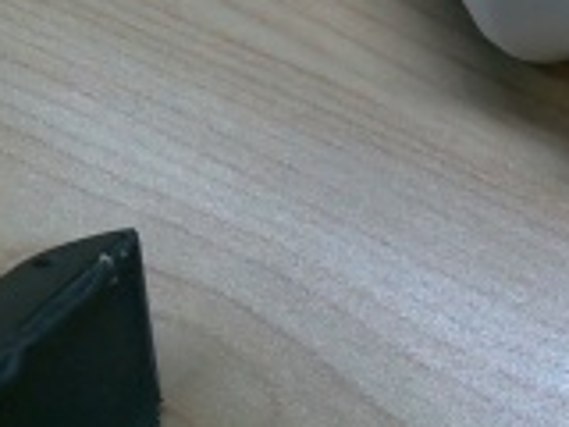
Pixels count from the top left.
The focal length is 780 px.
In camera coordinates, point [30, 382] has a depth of 7 centimeters.
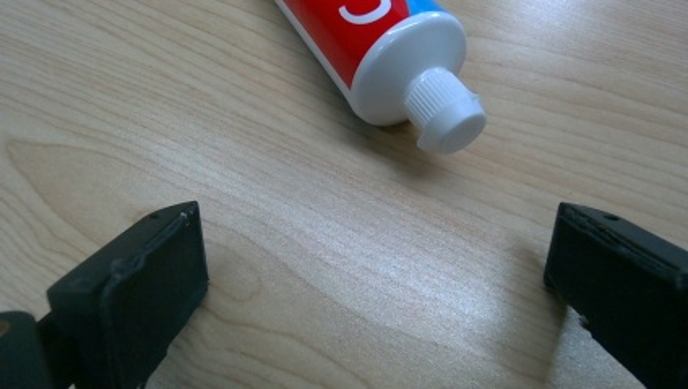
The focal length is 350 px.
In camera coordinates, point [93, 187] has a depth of 11 centimeters.
